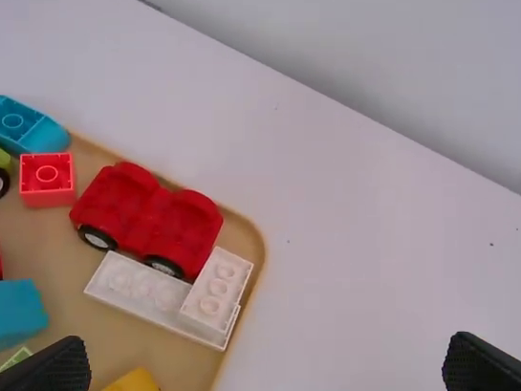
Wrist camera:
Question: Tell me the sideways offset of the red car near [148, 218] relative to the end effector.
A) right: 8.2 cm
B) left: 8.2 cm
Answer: B)

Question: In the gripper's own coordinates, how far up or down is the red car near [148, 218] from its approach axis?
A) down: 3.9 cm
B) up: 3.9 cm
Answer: A)

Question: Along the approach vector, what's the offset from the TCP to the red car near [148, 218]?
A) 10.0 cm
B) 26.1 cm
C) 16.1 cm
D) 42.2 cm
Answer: C)

